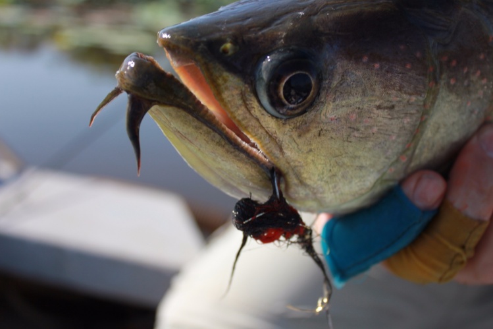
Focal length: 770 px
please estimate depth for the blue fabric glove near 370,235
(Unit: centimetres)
31.0
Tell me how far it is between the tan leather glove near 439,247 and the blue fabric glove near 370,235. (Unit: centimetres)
2.8
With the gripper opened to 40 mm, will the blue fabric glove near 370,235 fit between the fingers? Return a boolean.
true
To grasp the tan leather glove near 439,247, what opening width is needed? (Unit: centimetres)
2.2
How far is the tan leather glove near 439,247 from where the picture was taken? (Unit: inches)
12.2
